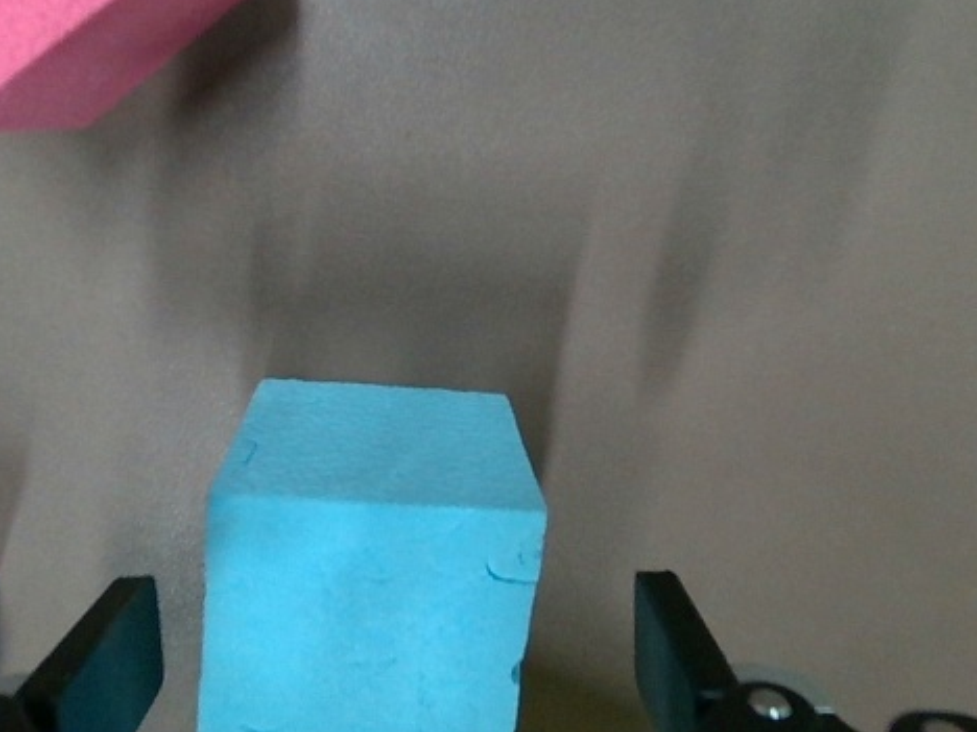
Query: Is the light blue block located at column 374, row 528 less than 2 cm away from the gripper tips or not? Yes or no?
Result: No
